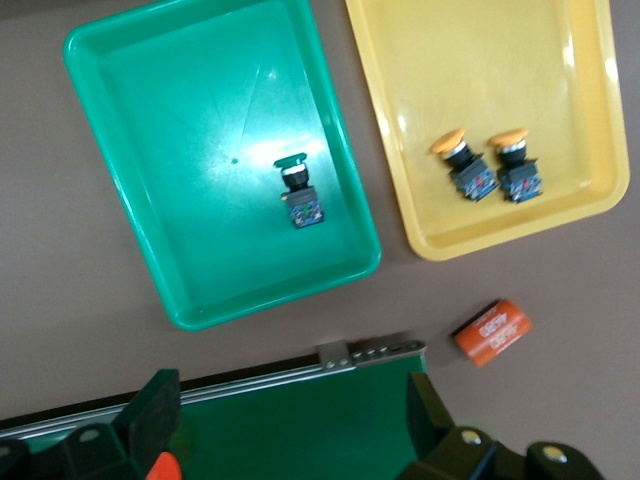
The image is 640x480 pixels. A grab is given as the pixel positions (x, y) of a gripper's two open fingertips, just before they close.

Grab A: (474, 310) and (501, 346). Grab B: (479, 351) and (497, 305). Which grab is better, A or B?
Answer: A

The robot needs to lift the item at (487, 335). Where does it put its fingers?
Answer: [[474, 299], [512, 348]]

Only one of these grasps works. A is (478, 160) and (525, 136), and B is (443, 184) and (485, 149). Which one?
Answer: B

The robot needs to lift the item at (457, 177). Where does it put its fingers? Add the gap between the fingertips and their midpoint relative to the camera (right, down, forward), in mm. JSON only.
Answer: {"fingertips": [[442, 181], [484, 148]], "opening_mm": 60, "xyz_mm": [161, -87, 441]}

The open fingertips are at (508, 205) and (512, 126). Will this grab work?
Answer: Yes

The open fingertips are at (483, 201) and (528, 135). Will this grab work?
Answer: No

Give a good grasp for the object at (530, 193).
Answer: [[511, 126], [511, 205]]

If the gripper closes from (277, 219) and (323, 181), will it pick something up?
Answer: Yes

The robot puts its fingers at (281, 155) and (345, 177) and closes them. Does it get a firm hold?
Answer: No

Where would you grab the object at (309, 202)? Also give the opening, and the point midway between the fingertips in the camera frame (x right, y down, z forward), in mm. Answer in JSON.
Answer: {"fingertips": [[274, 202], [322, 183]], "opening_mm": 58, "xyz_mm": [-27, -55, 435]}

